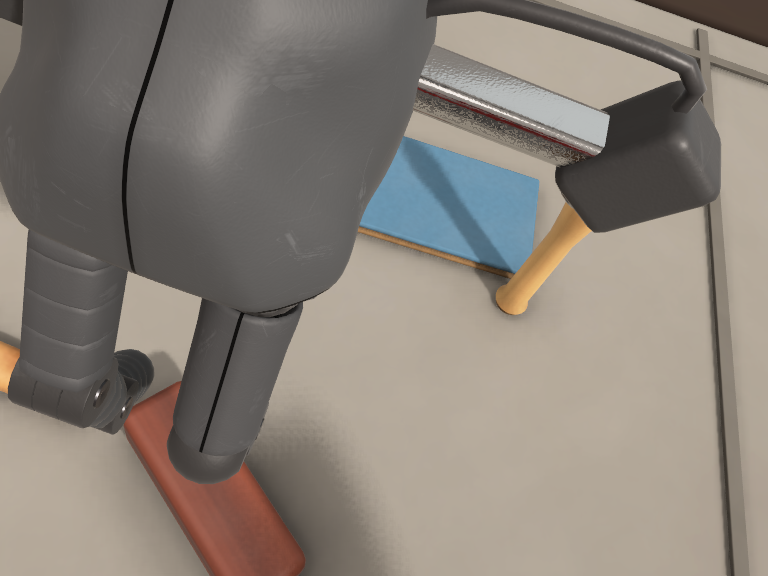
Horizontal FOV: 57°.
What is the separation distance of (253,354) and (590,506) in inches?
15.46

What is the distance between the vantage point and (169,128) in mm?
96

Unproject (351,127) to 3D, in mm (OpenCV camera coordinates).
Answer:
(-5, -26, 113)

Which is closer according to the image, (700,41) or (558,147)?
(558,147)

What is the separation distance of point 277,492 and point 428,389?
0.12 meters

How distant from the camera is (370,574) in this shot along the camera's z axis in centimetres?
41.6

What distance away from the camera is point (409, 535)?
43.3 cm

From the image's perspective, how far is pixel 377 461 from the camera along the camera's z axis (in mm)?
451

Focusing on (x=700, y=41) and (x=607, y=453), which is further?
(x=700, y=41)

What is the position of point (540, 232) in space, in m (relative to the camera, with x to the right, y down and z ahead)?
(0.129, -0.046, 0.577)

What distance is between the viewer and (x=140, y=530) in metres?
0.40

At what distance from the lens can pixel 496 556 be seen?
43.9 centimetres

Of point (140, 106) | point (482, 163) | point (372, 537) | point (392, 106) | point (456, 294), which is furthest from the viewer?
point (482, 163)

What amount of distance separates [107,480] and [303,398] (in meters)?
0.13

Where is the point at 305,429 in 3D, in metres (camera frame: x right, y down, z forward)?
(-0.050, 0.091, 0.450)

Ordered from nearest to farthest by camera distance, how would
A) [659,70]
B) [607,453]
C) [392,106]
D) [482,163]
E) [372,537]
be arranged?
[392,106] → [372,537] → [607,453] → [482,163] → [659,70]

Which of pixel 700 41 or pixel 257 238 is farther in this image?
pixel 700 41

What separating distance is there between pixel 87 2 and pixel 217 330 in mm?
64

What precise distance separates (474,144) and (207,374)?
0.50 metres

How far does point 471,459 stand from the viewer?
46.7cm

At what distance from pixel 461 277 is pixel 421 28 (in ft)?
1.40

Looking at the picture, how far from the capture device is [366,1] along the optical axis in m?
0.10

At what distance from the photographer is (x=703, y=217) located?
0.63m
